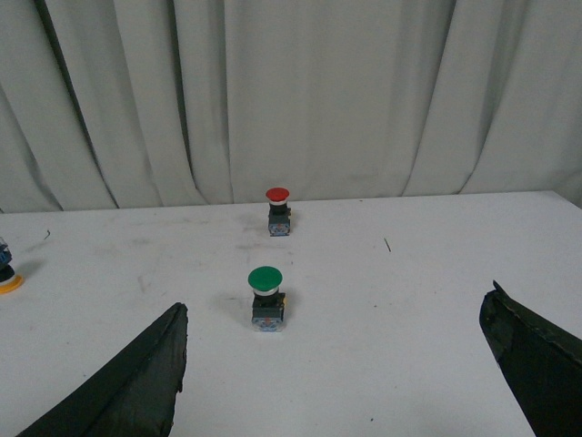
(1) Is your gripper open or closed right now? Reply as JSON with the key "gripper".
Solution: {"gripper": "open"}
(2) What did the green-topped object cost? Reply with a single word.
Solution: Unknown
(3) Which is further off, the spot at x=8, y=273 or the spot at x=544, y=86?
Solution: The spot at x=544, y=86
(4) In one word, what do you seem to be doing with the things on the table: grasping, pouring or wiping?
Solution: Grasping
